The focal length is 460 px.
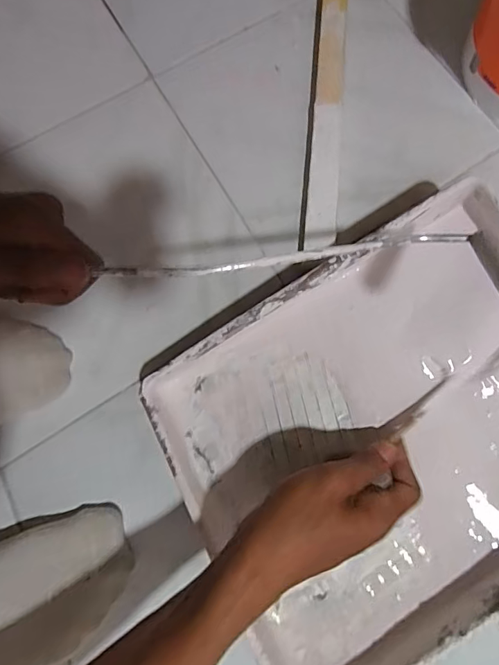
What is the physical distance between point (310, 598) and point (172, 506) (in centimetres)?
13.7

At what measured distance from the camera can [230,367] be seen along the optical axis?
0.451 metres

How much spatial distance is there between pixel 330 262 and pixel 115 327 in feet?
0.762

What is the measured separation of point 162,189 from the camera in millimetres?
515

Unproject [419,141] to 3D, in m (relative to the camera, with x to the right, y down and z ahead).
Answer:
(0.194, -0.219, 0.465)

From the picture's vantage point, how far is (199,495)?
1.444 feet

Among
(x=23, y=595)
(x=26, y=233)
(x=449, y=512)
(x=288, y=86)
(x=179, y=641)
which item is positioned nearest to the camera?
(x=26, y=233)

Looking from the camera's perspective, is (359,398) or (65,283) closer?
(65,283)

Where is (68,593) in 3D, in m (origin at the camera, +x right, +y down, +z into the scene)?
(-0.133, 0.190, 0.449)

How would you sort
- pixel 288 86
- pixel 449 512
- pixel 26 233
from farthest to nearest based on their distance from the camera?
pixel 288 86 → pixel 449 512 → pixel 26 233

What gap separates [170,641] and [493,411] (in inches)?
11.24

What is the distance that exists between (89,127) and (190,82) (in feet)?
0.421

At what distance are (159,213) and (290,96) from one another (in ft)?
0.667

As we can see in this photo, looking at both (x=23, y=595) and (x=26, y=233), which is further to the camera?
(x=23, y=595)

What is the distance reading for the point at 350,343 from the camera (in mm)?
431

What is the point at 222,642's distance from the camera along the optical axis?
1.080ft

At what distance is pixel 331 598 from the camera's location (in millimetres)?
419

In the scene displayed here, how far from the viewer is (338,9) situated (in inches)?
17.89

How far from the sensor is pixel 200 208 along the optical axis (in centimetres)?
50.3

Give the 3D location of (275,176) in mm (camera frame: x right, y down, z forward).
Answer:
(30, -180, 491)

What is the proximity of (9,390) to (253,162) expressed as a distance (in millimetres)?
318

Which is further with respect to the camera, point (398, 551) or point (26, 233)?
point (398, 551)

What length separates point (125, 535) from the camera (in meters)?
0.469
